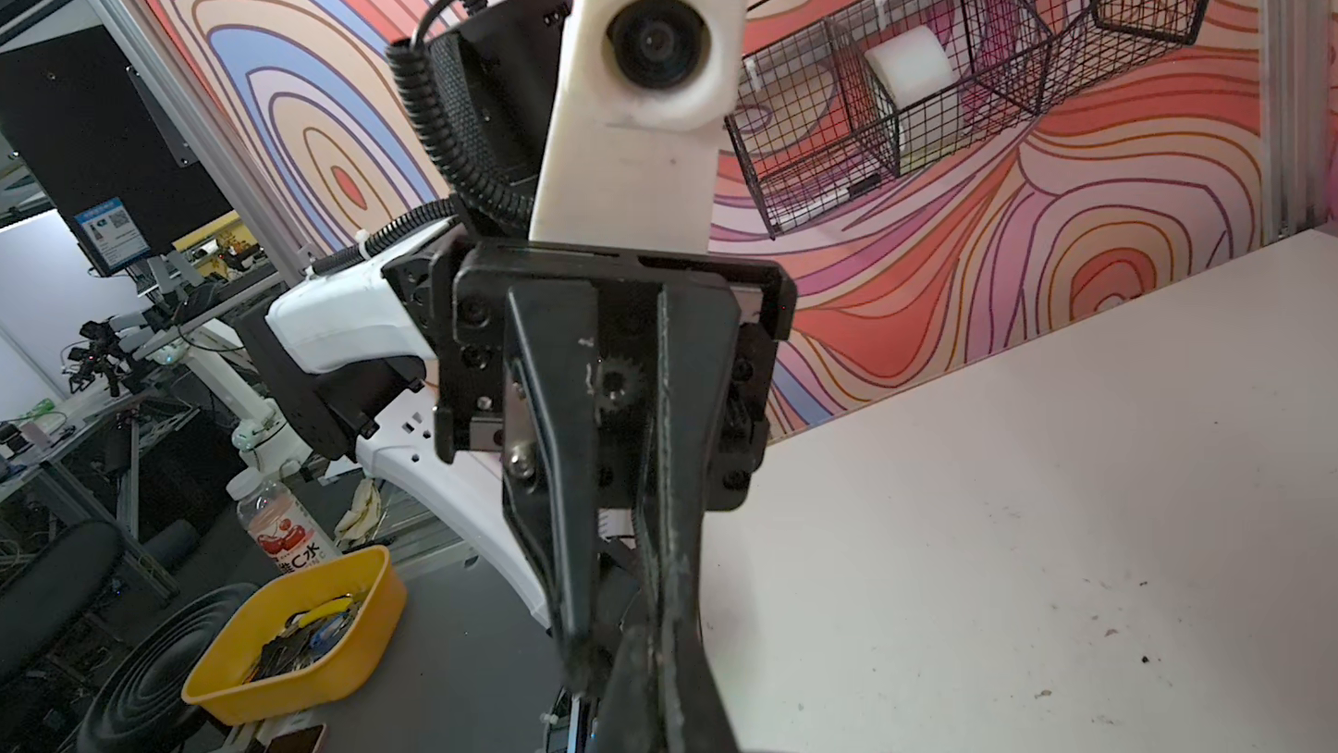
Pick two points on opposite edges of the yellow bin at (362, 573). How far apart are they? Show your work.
Real size ≈ 25.8 cm
Edges: (188, 678), (404, 606)
Apparent size = √((404 - 188)² + (678 - 606)²) = 228 px
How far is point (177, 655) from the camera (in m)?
1.16
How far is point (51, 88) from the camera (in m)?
0.66
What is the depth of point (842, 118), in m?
0.65
